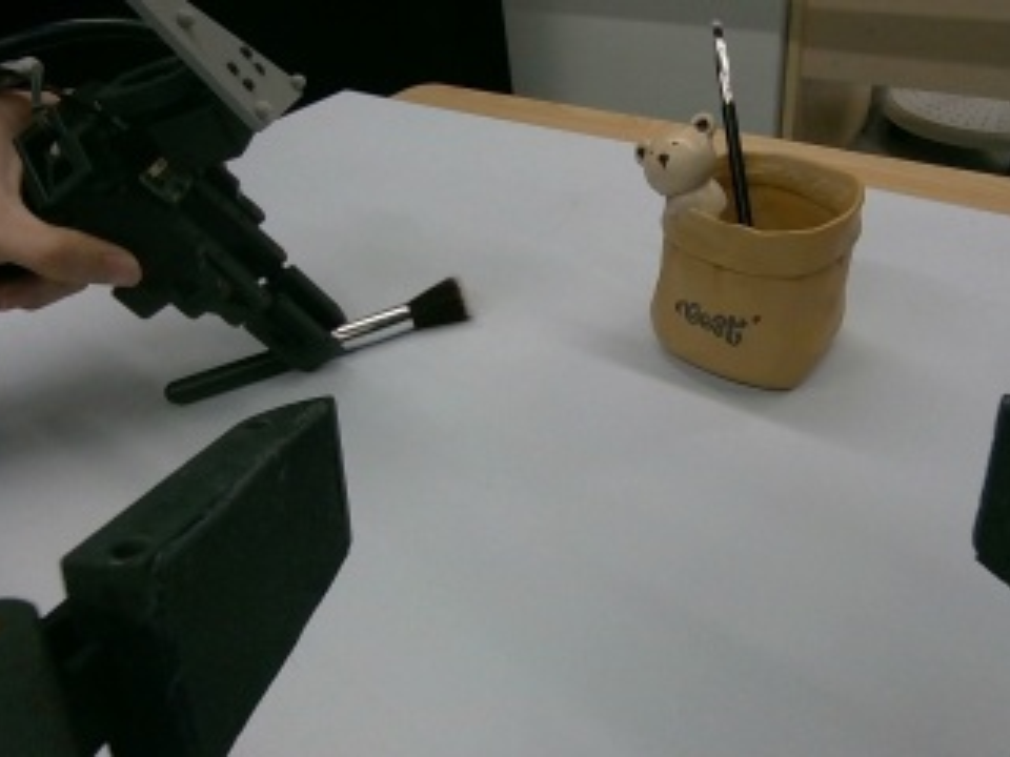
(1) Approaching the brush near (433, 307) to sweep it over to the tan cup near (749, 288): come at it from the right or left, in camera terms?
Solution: left
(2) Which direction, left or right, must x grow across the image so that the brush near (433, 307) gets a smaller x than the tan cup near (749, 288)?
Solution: right
